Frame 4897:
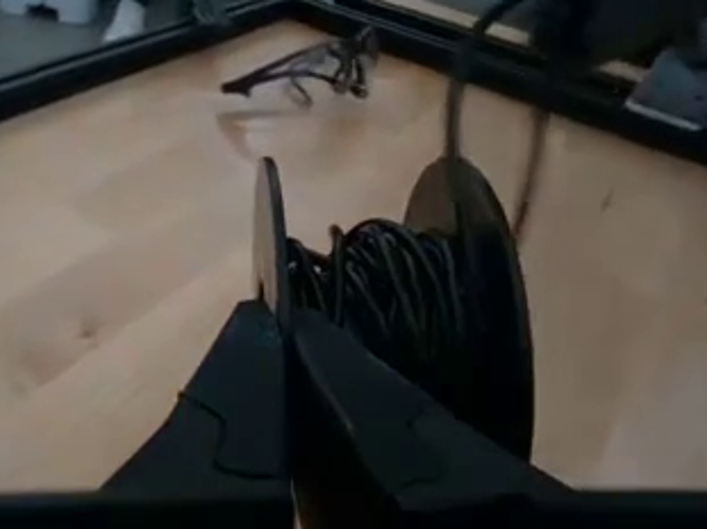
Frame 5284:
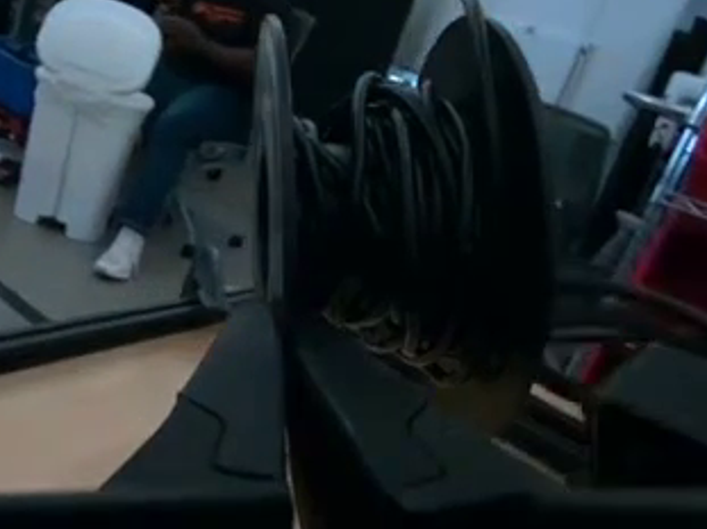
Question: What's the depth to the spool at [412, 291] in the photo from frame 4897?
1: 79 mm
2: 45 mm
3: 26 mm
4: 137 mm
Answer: 4

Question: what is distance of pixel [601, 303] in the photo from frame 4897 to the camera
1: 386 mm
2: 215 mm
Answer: 1

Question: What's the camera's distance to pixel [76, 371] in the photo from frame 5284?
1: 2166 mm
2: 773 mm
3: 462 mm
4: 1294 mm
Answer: 3

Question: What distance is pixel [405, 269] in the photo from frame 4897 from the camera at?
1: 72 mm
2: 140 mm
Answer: 2

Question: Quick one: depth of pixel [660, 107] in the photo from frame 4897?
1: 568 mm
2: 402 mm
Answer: 1

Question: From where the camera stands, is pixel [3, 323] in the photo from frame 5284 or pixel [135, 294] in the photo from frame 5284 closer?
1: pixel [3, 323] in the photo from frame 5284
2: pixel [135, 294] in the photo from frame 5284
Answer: 1

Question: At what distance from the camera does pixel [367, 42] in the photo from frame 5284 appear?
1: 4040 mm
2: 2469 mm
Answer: 1

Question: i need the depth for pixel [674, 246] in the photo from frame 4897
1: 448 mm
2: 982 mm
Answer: 1

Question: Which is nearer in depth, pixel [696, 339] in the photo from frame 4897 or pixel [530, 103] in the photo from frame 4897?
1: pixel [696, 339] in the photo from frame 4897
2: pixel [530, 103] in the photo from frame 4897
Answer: 1

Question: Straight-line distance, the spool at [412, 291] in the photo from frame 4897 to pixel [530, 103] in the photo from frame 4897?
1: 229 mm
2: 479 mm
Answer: 2

